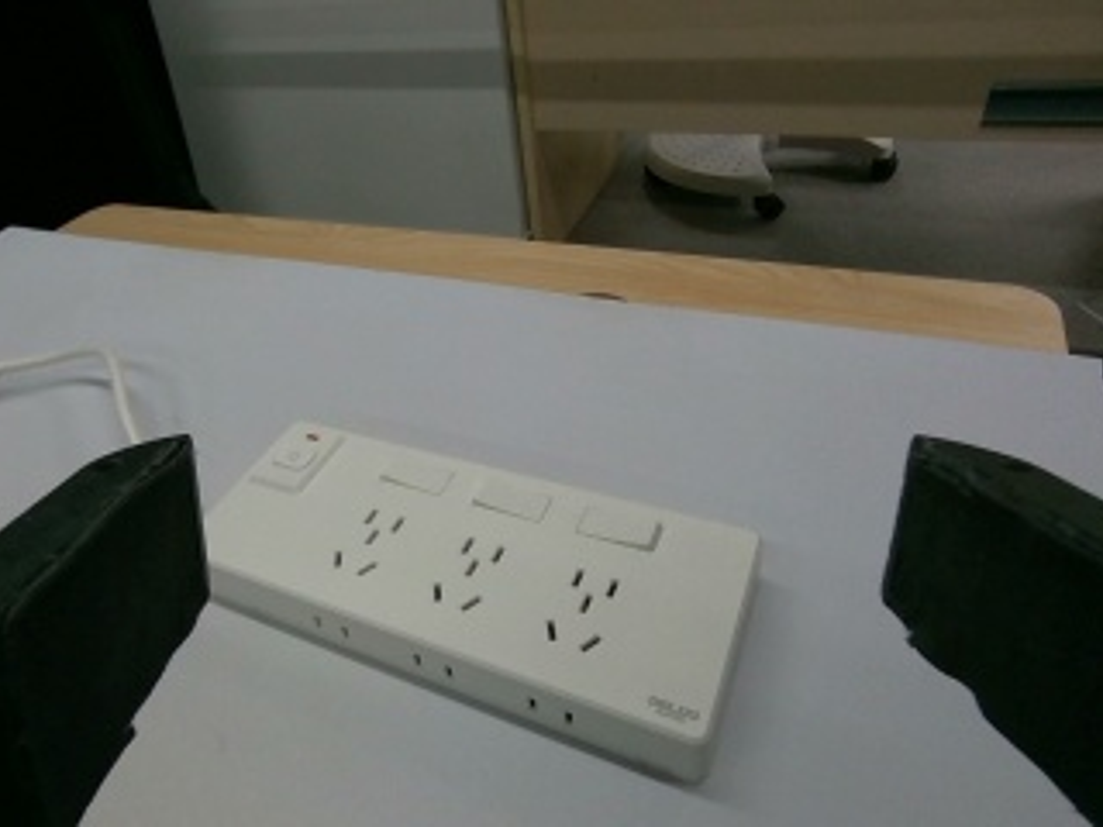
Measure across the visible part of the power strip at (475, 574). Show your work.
True size ~ 8.8 cm
Edge pixels: (447, 690), (500, 472)
Size in the image = sqrt((500 - 447)**2 + (690 - 472)**2) = 224 px
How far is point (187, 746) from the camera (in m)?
0.261
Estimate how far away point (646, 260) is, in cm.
51.8
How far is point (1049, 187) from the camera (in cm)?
172.5
